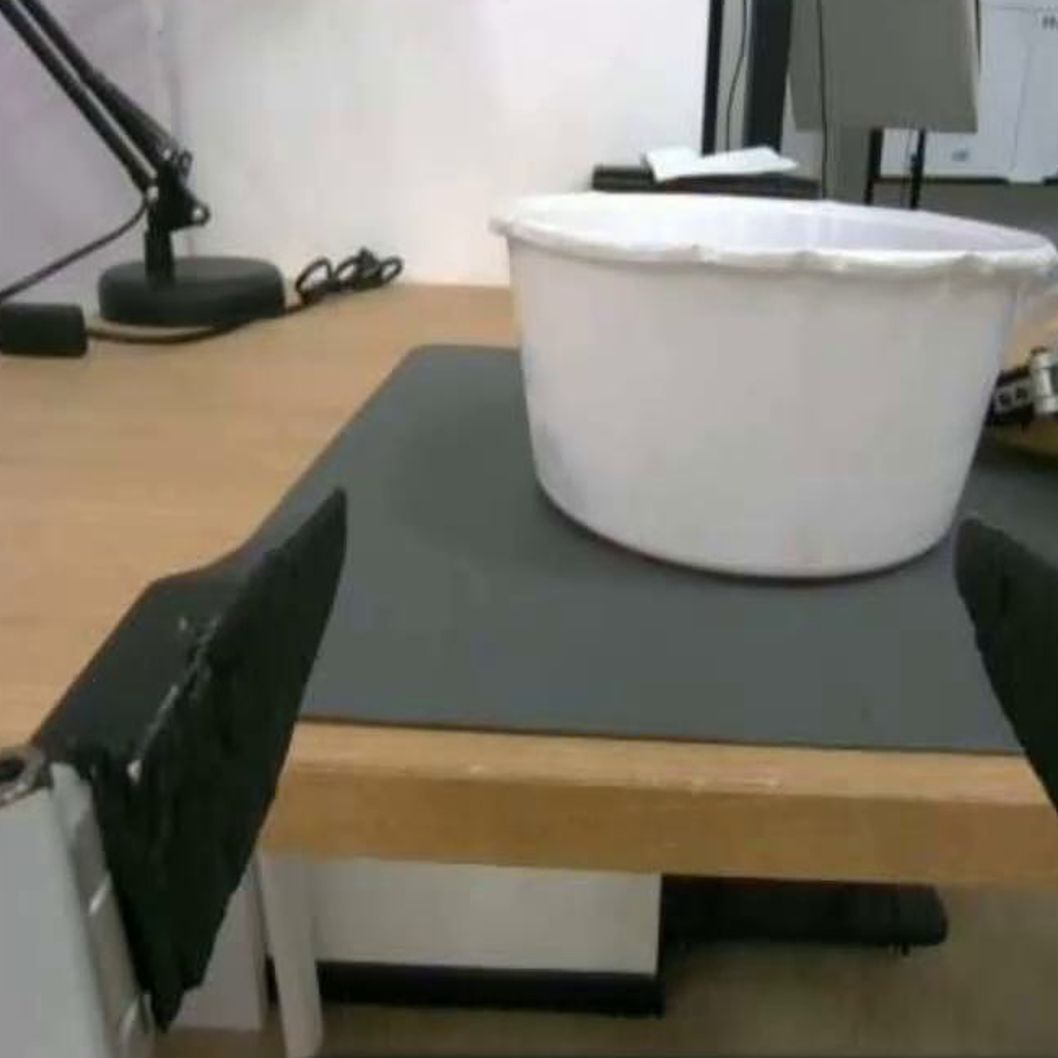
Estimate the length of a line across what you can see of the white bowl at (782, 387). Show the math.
Physical size ≈ 17.9 cm
Opposite edges: (525, 375), (986, 398)
Size in the image = √((986 - 525)² + (398 - 375)²) = 462 px
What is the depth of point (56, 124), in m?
0.78
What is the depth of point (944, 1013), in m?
1.15
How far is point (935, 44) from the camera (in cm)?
166.2
